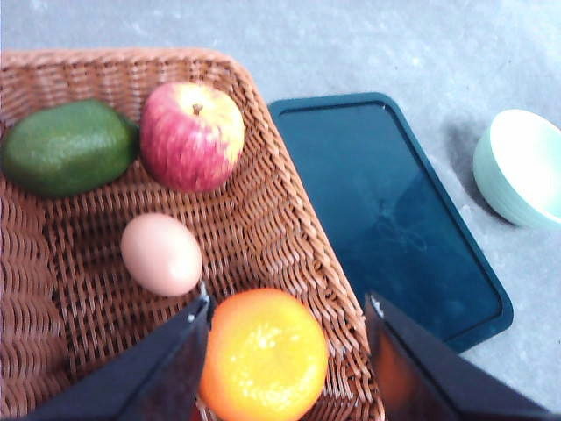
1. What is the distance between the camera and the point at column 316, row 361?
About 22.4 centimeters.
2. depth of the point at column 444, row 72
About 53.1 centimeters.
3. What distance is there between the point at column 406, row 374 and the point at column 50, row 231?
About 25.1 centimeters.
4. How far is the point at column 406, row 374 from where the picture was taken?
About 9.1 centimeters.
5. Find the distance between the point at column 50, row 231 and the camera.
About 26.1 centimeters.
6. If I'm looking through this camera, how far away is the point at column 373, row 399?
About 23.5 centimeters.
7. Which is nearer to us in this shot, the point at column 148, row 93 or the point at column 353, row 340?
The point at column 353, row 340.
